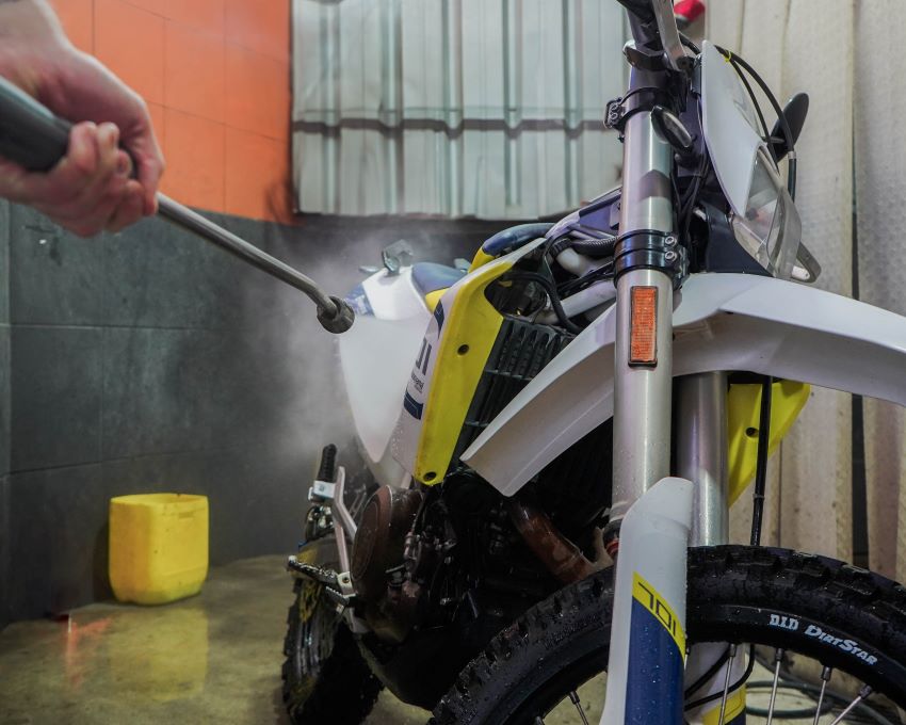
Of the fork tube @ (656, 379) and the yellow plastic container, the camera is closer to the fork tube.
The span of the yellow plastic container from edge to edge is 0.8ft.
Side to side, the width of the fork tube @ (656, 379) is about 0.2ft.
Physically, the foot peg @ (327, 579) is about 0.4ft in length.
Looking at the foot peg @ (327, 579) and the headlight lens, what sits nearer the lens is the headlight lens.
